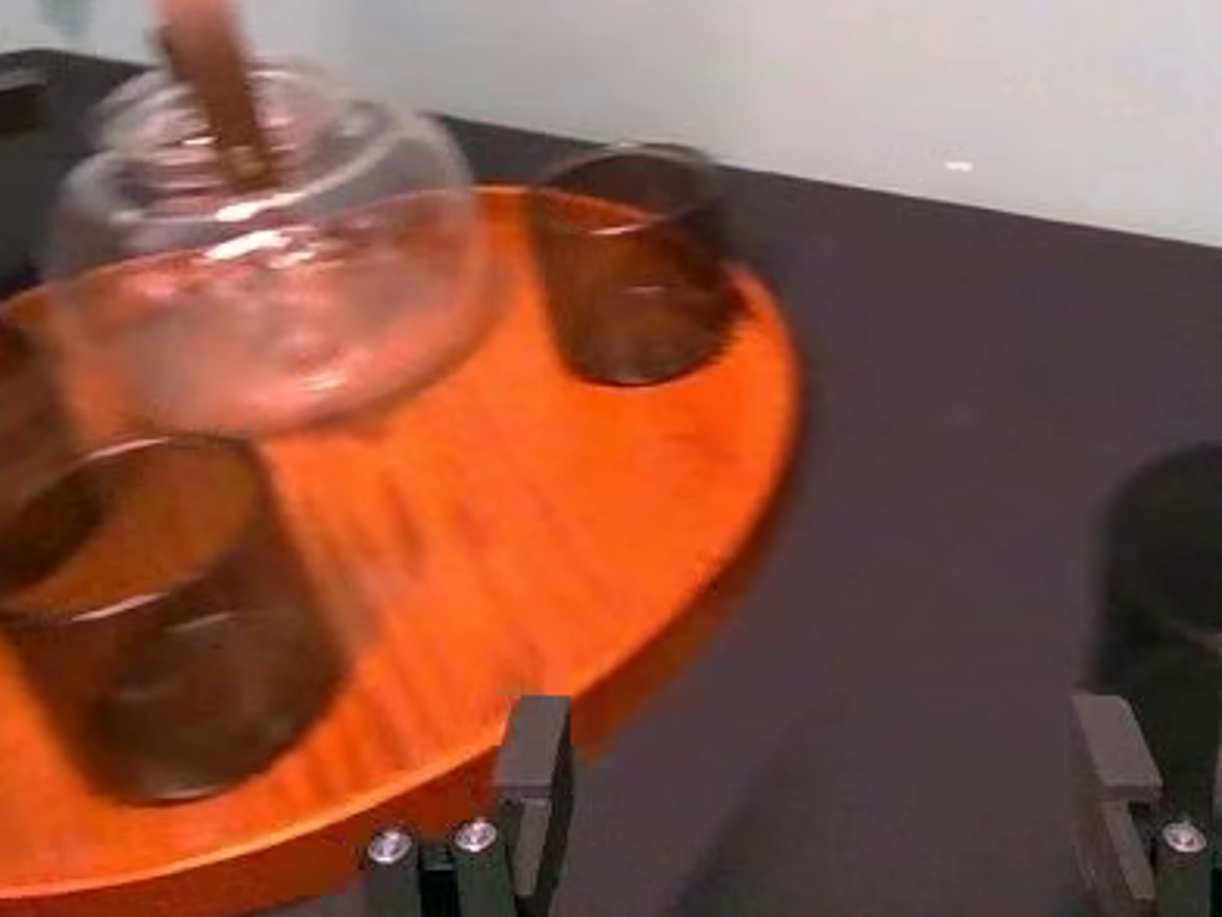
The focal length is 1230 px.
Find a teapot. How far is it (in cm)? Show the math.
Location: (260, 269)
Edges: (105, 113), (461, 158)
Span in pixels = sqrt((461 - 105)**2 + (158 - 113)**2) = 359 px
Real span ~ 11.2 cm
Depth = focal length * real span / span in pixels = 1230 * 11.2 / 359 = 38.4 cm
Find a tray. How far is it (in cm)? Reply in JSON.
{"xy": [550, 500], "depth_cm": 35.6}
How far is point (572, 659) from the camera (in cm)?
30.0
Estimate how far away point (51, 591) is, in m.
0.294
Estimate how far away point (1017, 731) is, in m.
0.275
